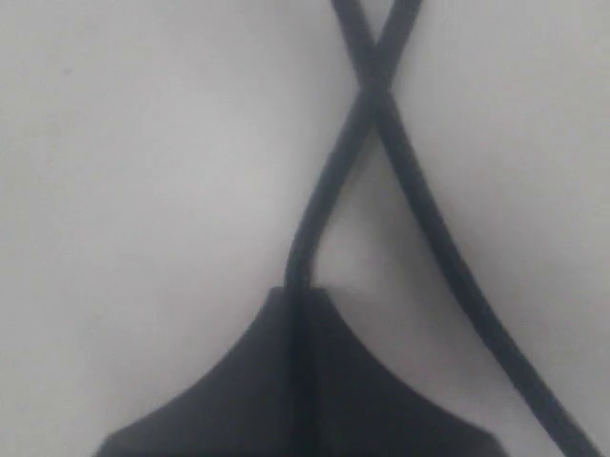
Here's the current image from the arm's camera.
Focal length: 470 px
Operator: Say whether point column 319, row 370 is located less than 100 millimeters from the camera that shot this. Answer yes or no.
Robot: yes
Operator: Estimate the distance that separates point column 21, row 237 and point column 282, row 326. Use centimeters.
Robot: ~8.6 centimeters
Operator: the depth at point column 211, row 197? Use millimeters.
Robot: ~125 millimeters
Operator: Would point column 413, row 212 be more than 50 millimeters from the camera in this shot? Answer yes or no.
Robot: yes
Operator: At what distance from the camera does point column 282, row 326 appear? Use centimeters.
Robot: ~9.4 centimeters
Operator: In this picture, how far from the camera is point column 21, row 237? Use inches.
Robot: ~5.3 inches
